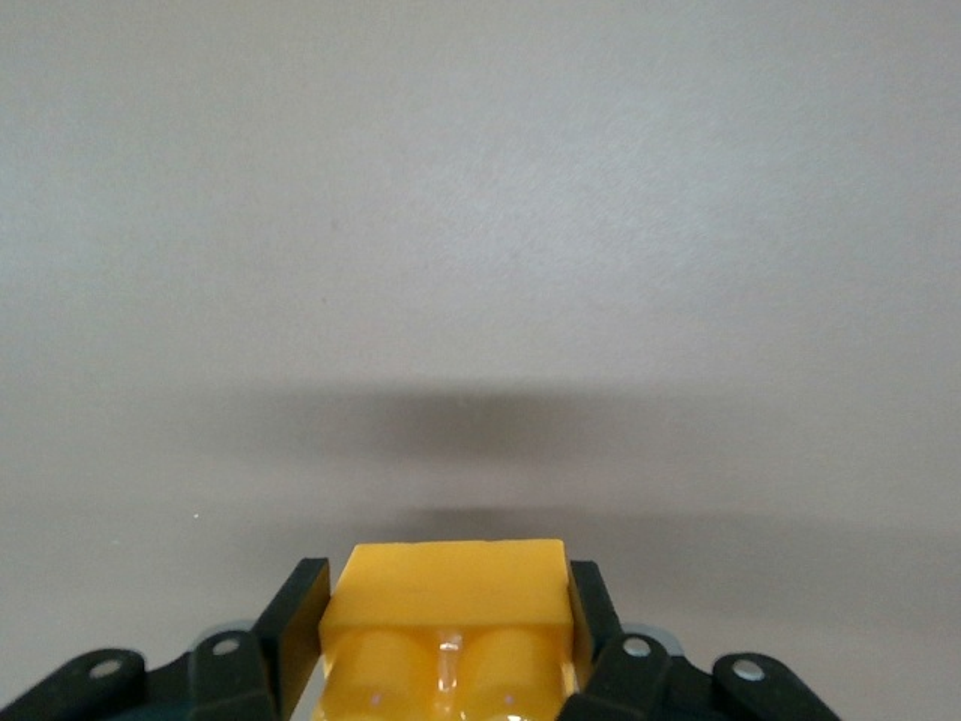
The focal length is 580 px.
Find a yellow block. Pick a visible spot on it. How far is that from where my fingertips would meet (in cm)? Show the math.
Where the fingertips would meet: pixel (448, 587), depth ≈ 16.4 cm
Yellow block: pixel (455, 630), depth ≈ 13.4 cm
Forward = object depth - fingertip depth = 13.4 - 16.4 = -3.0 cm
Right of the fingertips ≈ 0.4 cm
Down from the fingertips ≈ -0.1 cm
Distance = √(forward² + right² + down²) = √((-3.0)² + 0.4² + (-0.1)²) = 3.0 cm
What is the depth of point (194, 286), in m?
0.248
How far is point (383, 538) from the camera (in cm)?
25.6
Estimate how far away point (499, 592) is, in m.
0.145
